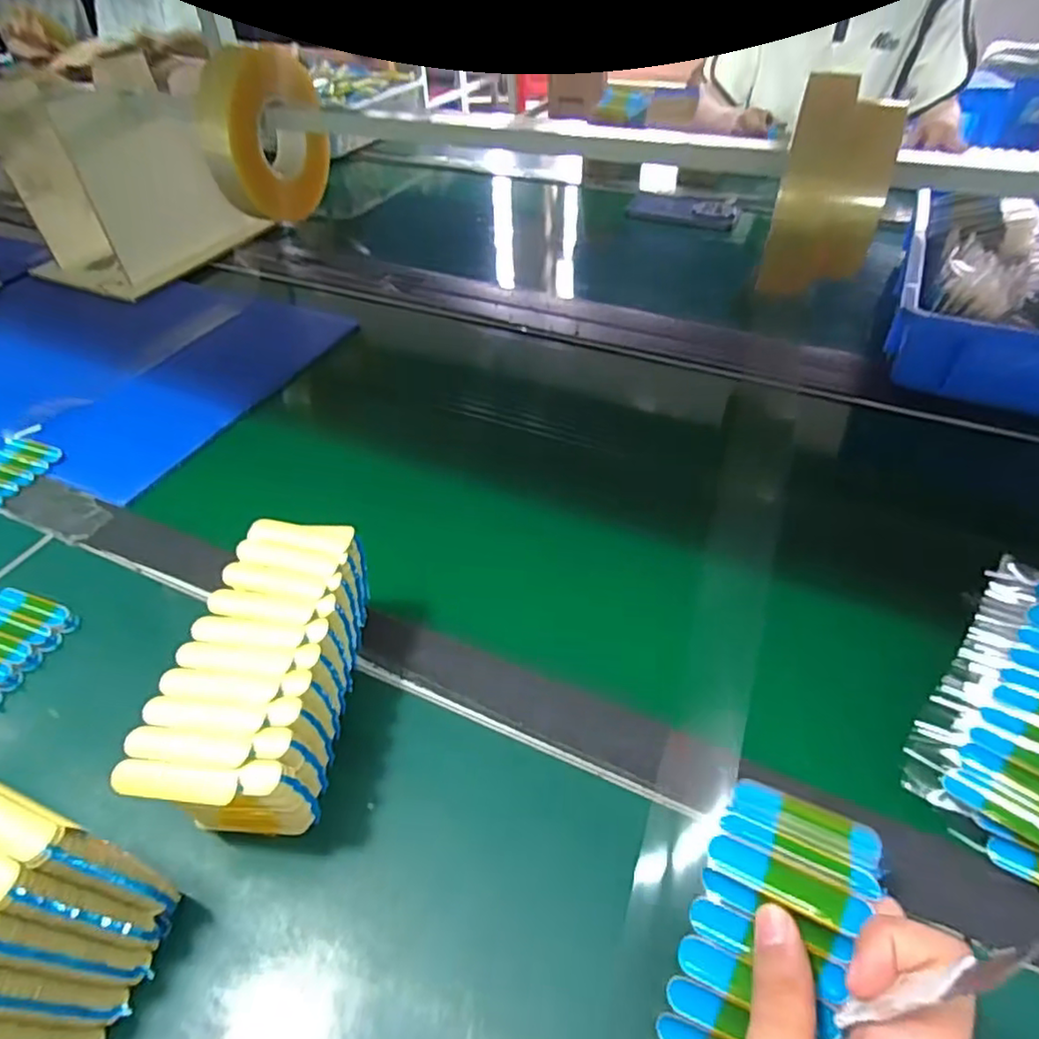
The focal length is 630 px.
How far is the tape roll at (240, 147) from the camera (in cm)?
70.7
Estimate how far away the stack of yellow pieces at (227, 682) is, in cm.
35.4
